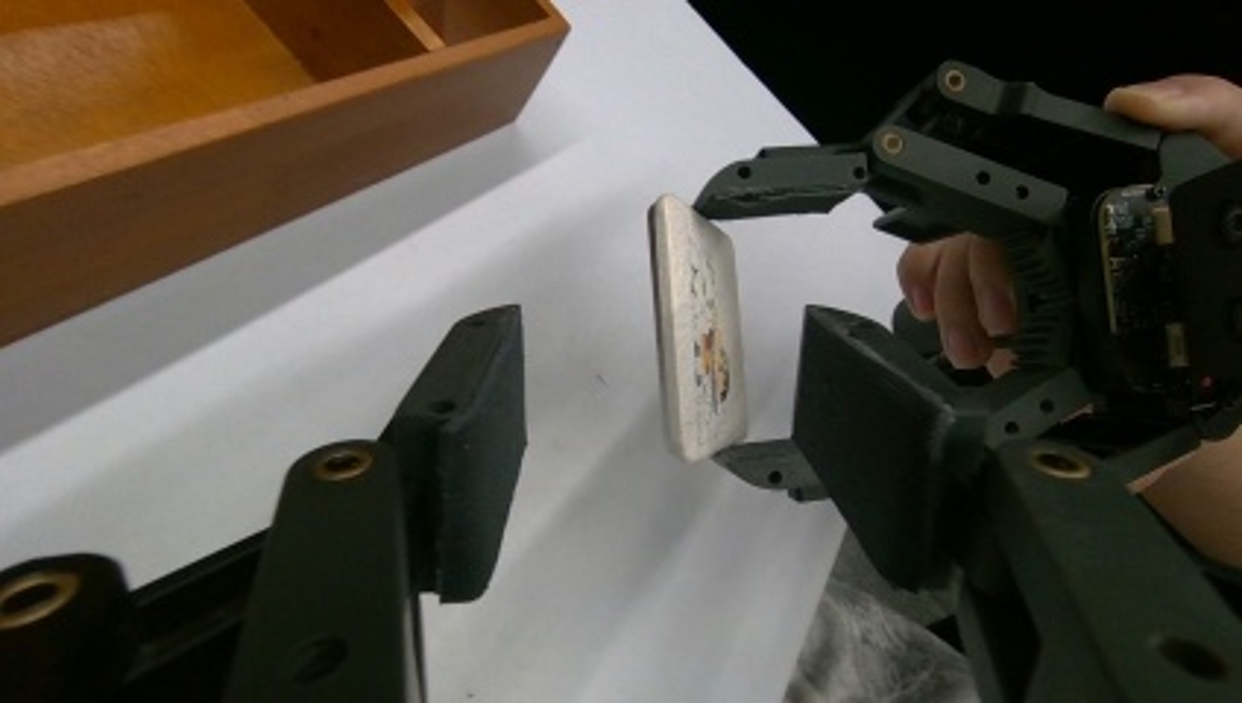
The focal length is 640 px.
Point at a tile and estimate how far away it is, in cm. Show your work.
Location: (698, 329)
Opposite edges: (688, 207), (708, 458)
Size in pixels = sqrt((708 - 688)^2 + (458 - 207)^2) = 252 px
Physical size: about 5.8 cm
Distance from the camera = focal length * physical size / size in pixels = 640 * 5.8 / 252 = 14.7 cm
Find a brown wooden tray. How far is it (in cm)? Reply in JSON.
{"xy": [221, 191], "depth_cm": 15.7}
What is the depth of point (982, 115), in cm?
15.3
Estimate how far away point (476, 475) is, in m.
0.079
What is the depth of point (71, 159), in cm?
12.1
